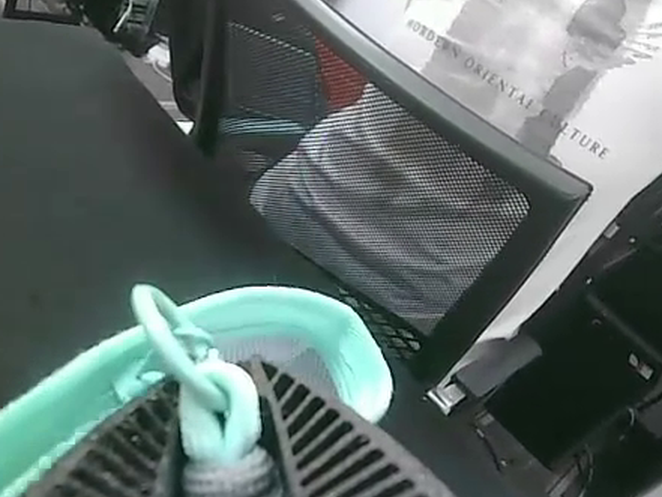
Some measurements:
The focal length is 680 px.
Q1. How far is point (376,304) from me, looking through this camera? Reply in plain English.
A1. That's 743 mm.

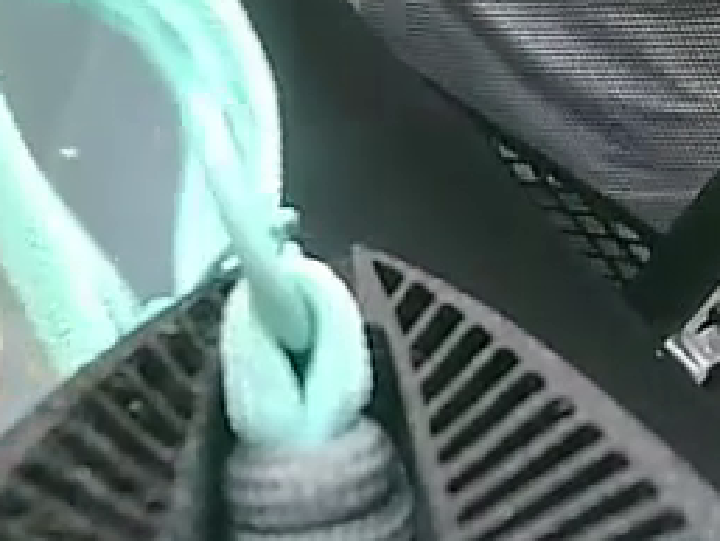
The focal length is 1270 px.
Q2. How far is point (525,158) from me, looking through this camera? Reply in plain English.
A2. That's 753 mm.

